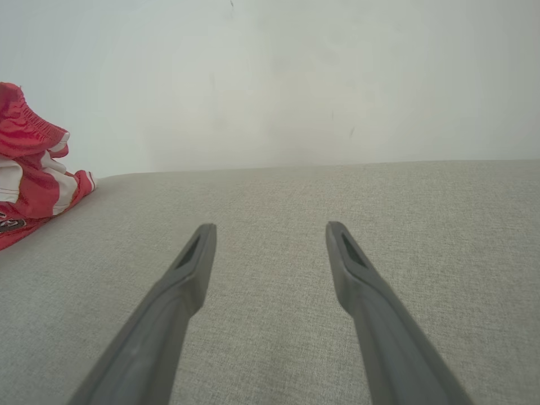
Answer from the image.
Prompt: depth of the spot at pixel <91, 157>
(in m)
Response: 0.881 metres

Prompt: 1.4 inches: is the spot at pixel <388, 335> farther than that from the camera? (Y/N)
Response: Y

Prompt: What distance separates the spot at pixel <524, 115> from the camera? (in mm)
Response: 400 millimetres

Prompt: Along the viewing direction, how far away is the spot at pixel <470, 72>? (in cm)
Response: 40.5 centimetres

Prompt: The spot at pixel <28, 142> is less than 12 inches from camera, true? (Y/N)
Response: N

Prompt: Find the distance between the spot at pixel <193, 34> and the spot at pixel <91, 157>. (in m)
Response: 0.554 metres

